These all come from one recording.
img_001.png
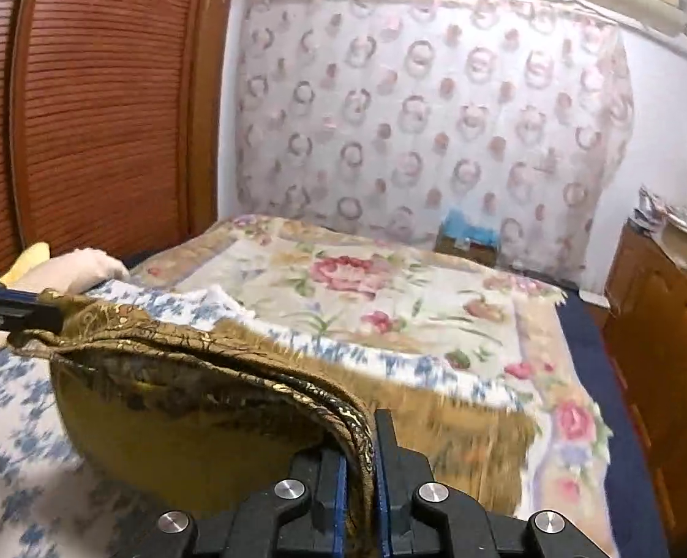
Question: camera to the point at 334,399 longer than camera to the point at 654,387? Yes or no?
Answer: No

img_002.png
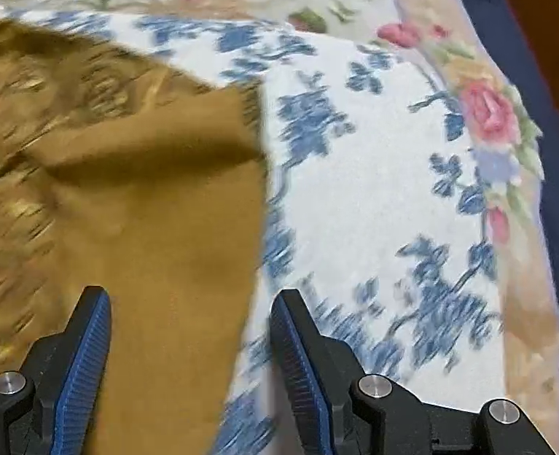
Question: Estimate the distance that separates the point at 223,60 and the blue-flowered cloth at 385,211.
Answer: About 94 mm

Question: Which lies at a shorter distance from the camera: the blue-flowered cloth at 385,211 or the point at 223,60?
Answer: The blue-flowered cloth at 385,211

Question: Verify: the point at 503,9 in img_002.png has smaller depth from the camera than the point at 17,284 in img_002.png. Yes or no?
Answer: No

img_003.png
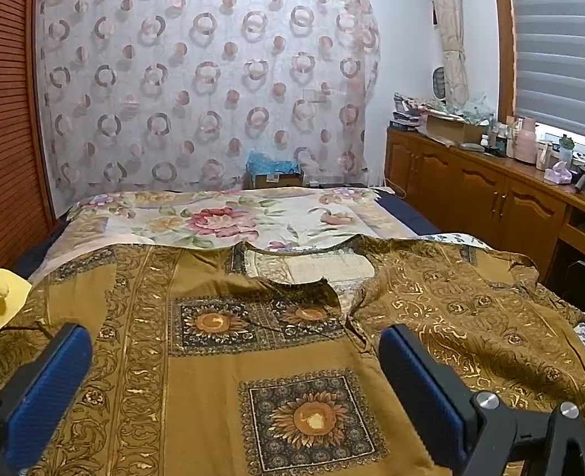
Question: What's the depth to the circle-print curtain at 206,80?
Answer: About 1940 mm

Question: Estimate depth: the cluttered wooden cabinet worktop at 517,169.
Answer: About 1424 mm

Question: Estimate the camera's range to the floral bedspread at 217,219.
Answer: About 1309 mm

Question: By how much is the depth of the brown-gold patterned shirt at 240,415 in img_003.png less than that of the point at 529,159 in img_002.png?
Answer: 337 mm

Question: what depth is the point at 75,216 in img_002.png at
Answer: About 126 mm

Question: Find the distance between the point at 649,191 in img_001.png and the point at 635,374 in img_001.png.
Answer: About 1025 mm

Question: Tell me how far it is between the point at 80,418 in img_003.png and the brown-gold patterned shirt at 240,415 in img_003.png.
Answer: About 127 mm

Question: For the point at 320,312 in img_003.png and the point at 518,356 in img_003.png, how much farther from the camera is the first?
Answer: About 96 mm

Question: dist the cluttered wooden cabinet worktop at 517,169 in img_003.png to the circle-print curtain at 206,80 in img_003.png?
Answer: About 1849 mm

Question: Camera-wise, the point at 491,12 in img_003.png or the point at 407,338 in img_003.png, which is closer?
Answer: The point at 407,338 in img_003.png

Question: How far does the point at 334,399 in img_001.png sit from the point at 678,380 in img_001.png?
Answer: About 1527 mm

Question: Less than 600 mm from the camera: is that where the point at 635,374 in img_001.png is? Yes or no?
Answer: No

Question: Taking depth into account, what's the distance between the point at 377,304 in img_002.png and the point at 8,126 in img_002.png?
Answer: About 145 mm

